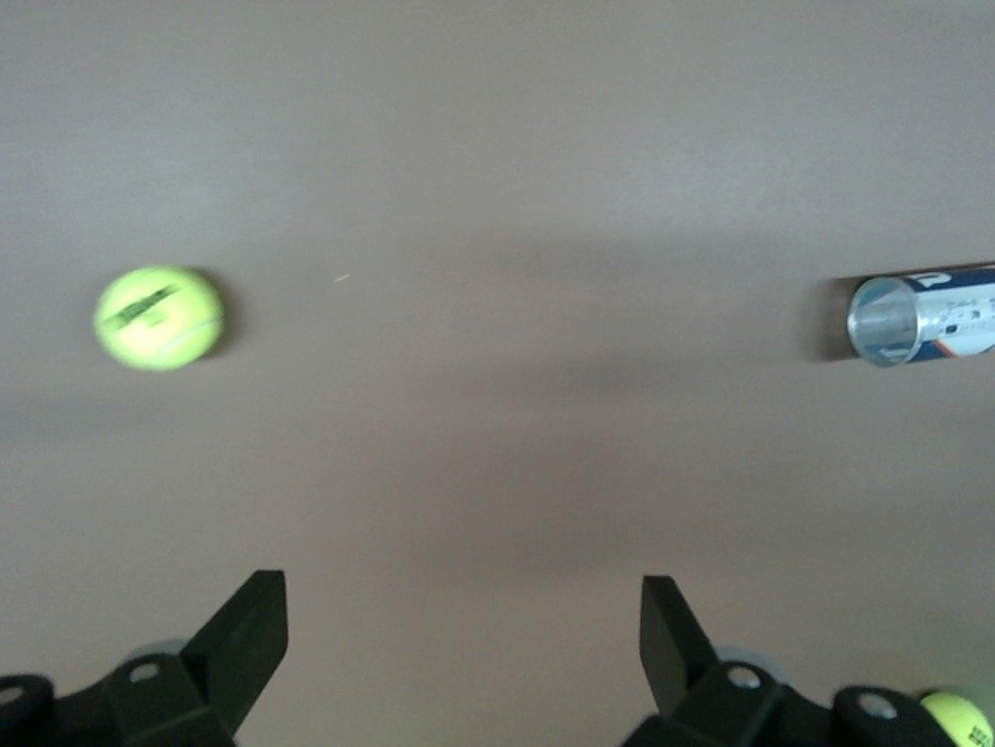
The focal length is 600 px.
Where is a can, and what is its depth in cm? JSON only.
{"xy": [927, 315], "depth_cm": 48.0}
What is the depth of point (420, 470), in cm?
50.1
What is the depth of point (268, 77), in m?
0.41
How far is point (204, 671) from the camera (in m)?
0.11
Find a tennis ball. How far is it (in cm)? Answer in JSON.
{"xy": [157, 319], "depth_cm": 38.6}
